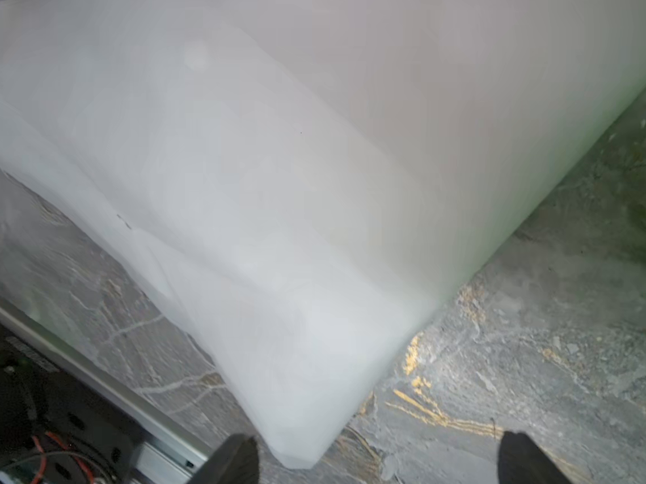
Of pixel [209, 192] and pixel [271, 455], which is a longer way from the camera?
=> That's pixel [271, 455].
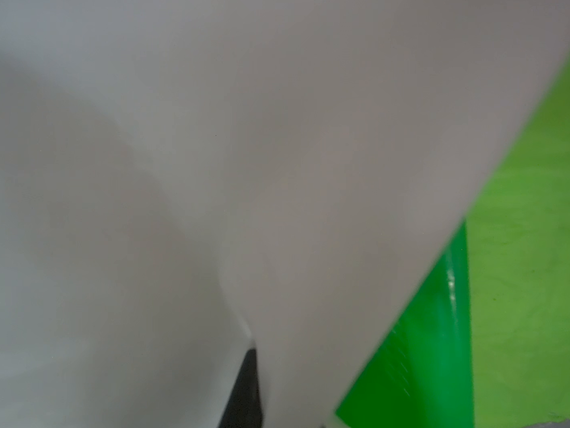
Of pixel [294, 408] and pixel [481, 226], which is a longer way from the camera?
=> That's pixel [481, 226].
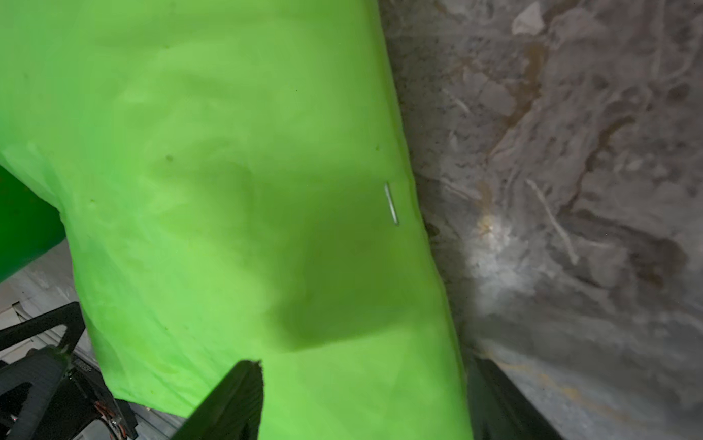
Of pixel [636, 255] and pixel [26, 31], which is a longer way from the camera?
=> That's pixel [26, 31].
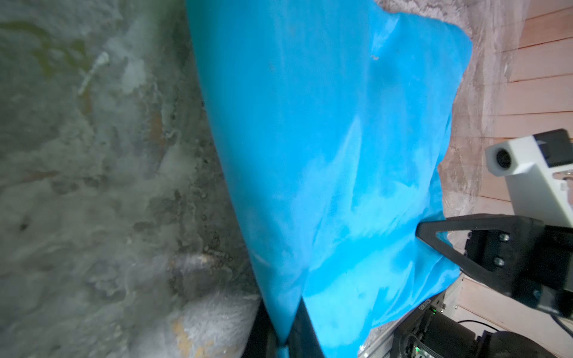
Of pixel [146, 26] and pixel [361, 294], which is a longer way from the camera?
=> That's pixel [361, 294].
